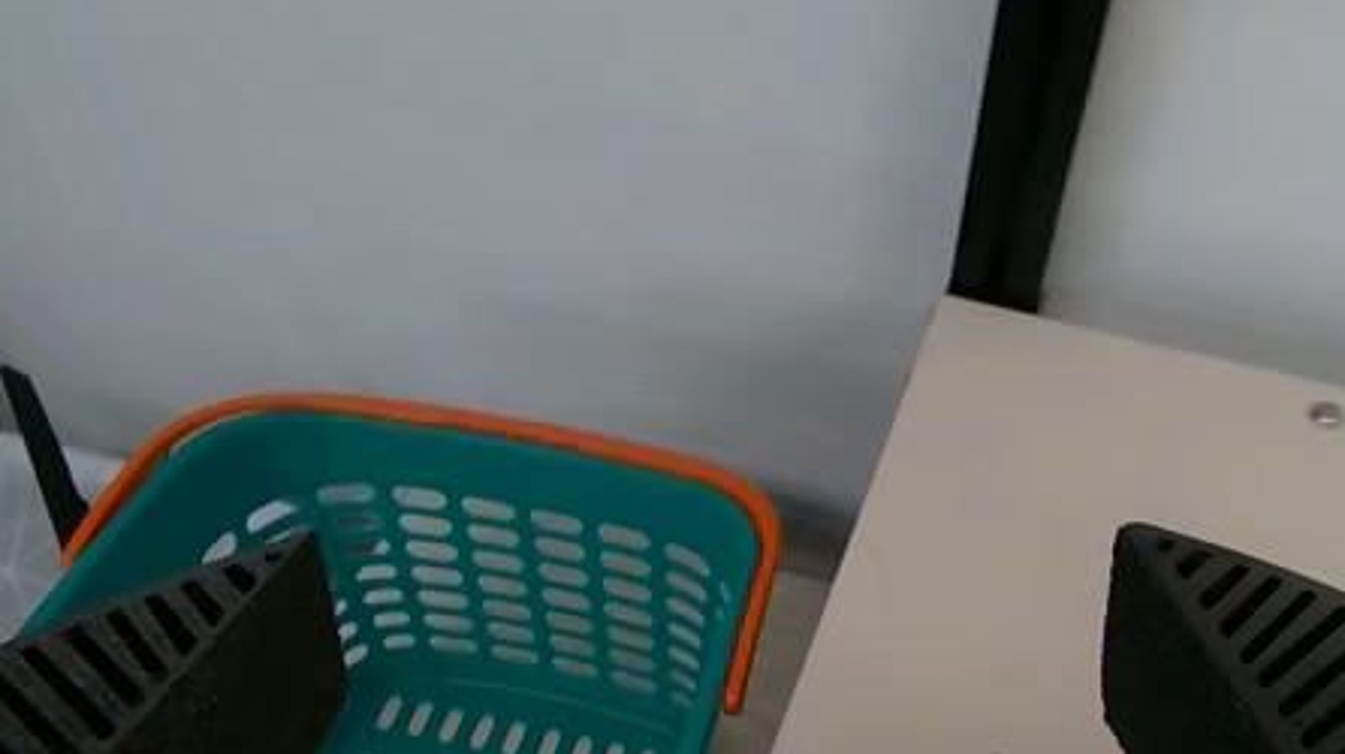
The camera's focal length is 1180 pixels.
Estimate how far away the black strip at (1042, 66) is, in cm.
44.0
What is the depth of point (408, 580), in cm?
60.1
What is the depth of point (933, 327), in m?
0.51
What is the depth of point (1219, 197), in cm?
50.1
